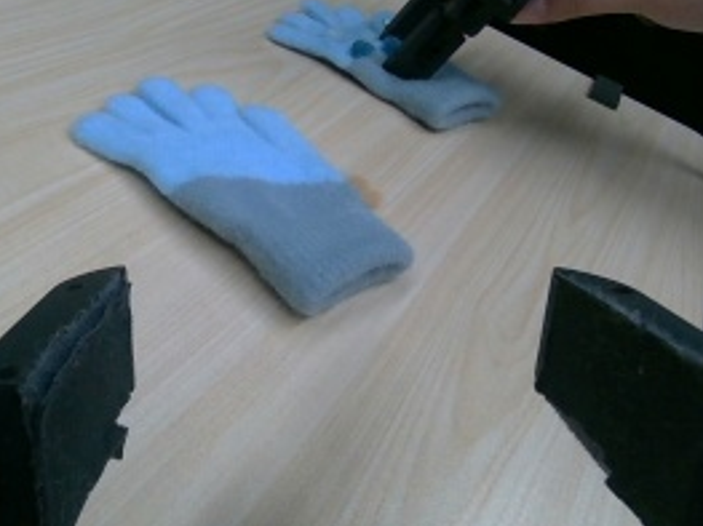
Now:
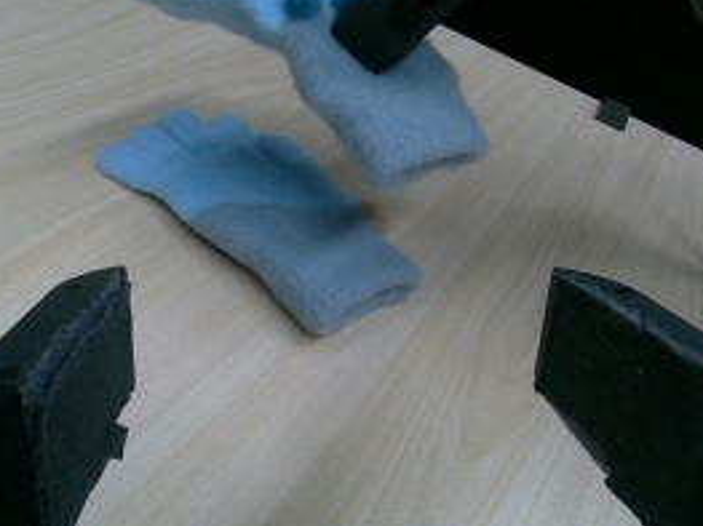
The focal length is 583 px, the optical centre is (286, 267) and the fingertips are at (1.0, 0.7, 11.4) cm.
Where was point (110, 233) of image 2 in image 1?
[86, 207]
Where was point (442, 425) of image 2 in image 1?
[433, 410]
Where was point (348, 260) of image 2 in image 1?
[338, 238]
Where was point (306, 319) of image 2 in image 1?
[292, 299]
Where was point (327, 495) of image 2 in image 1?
[314, 484]
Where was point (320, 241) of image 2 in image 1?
[308, 217]
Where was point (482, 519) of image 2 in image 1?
[475, 507]
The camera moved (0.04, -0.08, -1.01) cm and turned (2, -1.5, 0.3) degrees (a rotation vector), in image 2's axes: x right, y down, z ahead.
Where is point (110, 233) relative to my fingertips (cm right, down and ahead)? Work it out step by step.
In image 1: (86, 207)
Lens distortion: small
With the camera's turn undone = (86, 207) rotated by (-2, 1.5, -0.3) degrees = (103, 229)
Parallax in x = 103 - 110 = -7 px, too small to triangulate
Estimated depth: about 21.2 cm
Right of the camera = (x - centre x) * depth / focal length = (110 - 286) * 21.2 / 583 = -6.4 cm
Down from the camera = (y - centre y) * depth / focal length = (233 - 267) * 21.2 / 583 = -1.2 cm
From the fingertips = (right, down, depth) - fingertips = (-6.4, -1.2, 21.2) - (1.0, 0.7, 11.4) = (-7.4, -1.9, 9.8) cm
Would closing now pinch that exact spot? no
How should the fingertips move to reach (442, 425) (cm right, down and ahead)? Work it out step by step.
In image 1: (433, 410)
Lens distortion: small
With the camera's turn undone = (433, 410) rotated by (-2, 1.5, -0.3) degrees = (452, 432)
Parallax in x = 452 - 442 = 10 px
Pixels from centre = 452 - 286 = 166 px
Depth = (focal length * move right - pixels from centre * move ahead) / parallax = (583 * 0.04 - 166 * (-1.01)) / 10 = (23.32 - (-167.66)) / 10 = 190.98 / 10 = 19.1 cm
Right of the camera = (x - centre x) * depth / focal length = (442 - 286) * 19.1 / 583 = 5.1 cm
Down from the camera = (y - centre y) * depth / focal length = (425 - 267) * 19.1 / 583 = 5.2 cm
From the fingertips = (right, down, depth) - fingertips = (5.1, 5.2, 19.1) - (1.0, 0.7, 11.4) = (4.1, 4.5, 7.7) cm
Would closing now pinch that exact spot? no
